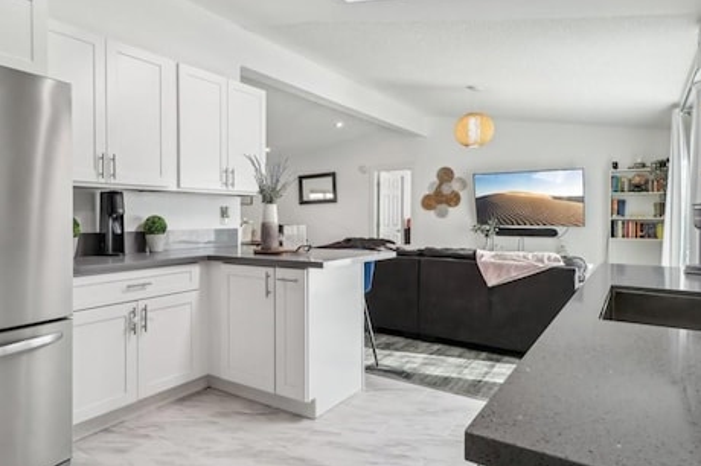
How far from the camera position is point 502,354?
423cm

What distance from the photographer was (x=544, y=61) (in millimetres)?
4291

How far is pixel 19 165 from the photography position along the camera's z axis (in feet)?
6.02

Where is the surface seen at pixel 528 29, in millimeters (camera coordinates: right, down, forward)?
(1229, -1427, 3591)

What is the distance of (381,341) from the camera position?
4536 millimetres

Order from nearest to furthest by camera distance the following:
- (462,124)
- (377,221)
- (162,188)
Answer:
(162,188) < (462,124) < (377,221)

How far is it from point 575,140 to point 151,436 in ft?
21.6

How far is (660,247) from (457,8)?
5068mm

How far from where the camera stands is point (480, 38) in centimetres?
386

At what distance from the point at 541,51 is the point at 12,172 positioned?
375 centimetres

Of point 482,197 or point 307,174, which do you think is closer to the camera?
point 482,197

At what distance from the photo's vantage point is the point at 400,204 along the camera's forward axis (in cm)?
895

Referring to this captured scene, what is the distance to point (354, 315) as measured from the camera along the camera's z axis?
3.18 meters

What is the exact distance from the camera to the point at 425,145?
8007 millimetres

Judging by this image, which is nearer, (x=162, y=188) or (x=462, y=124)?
(x=162, y=188)

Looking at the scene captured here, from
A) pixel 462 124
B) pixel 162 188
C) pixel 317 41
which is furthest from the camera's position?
pixel 462 124

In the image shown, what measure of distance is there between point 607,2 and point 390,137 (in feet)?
17.5

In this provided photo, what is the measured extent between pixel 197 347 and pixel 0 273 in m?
1.39

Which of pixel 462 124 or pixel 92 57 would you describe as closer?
pixel 92 57

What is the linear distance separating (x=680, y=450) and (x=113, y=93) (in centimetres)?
292

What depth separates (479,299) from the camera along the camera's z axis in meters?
4.27

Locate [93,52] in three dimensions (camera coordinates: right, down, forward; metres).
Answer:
(-1.41, -0.99, 2.59)

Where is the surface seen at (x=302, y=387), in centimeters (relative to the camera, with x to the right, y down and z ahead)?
(-27, 84, 273)
